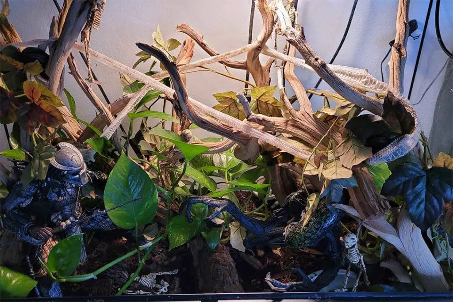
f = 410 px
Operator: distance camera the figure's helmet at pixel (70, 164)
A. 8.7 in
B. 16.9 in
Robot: B.
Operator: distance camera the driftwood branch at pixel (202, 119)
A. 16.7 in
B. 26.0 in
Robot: A.
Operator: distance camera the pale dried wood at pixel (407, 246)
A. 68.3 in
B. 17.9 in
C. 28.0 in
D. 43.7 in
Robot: B.
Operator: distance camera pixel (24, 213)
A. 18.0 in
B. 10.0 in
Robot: A.
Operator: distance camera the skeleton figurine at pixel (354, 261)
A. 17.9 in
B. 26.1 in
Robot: A.
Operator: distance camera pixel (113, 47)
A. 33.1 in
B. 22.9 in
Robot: B.
